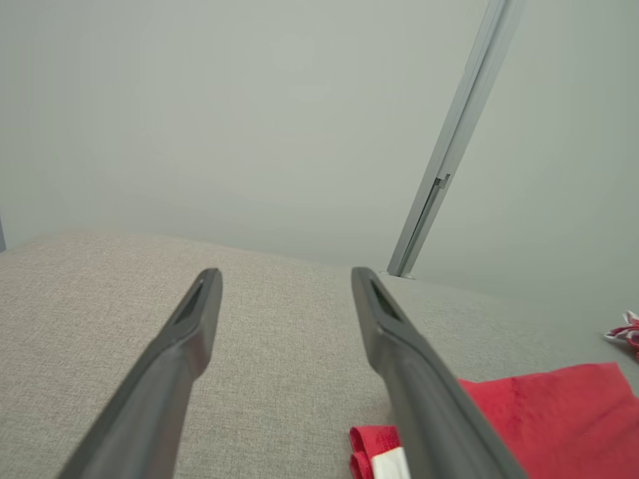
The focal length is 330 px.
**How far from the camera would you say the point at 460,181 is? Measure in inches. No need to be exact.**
About 30 inches

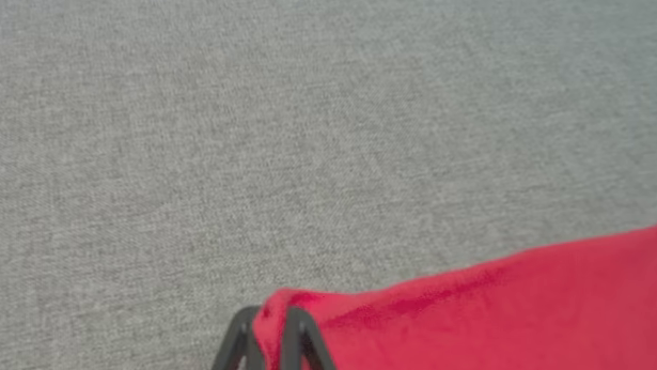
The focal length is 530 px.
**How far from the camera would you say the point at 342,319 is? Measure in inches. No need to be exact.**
About 5 inches

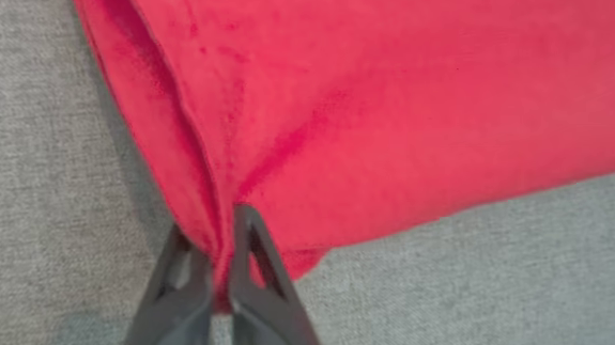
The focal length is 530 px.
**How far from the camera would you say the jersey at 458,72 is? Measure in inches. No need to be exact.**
About 6 inches

